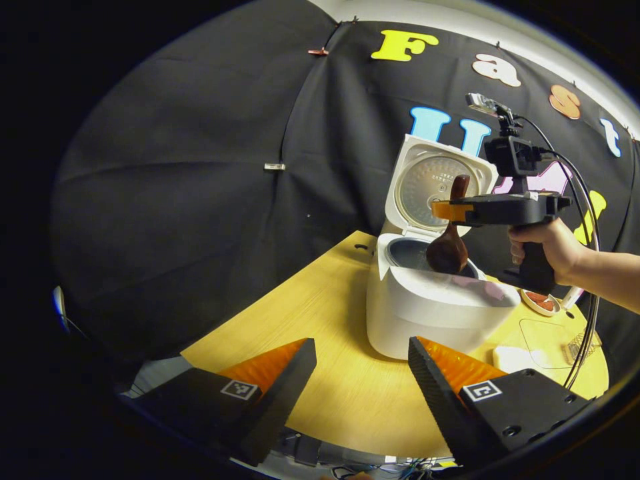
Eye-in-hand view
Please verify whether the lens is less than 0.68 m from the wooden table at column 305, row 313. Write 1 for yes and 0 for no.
1
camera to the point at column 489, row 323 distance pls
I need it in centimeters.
22.2 cm
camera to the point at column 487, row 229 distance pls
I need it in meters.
0.680 m
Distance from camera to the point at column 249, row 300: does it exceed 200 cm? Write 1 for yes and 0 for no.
0
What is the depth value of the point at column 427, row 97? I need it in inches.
24.5 in
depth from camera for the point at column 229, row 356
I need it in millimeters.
286 mm
